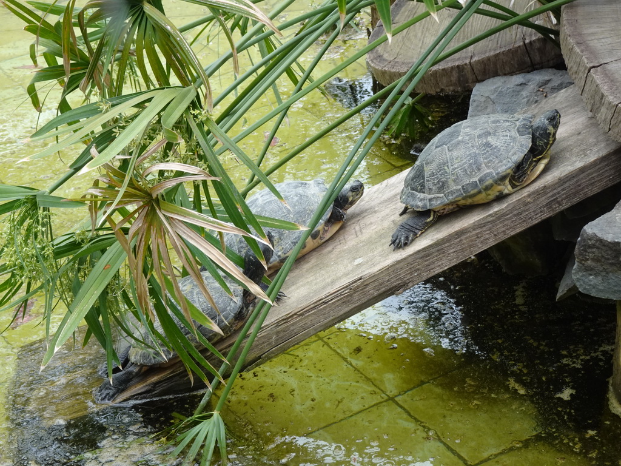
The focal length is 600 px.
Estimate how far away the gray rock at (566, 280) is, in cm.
249.0
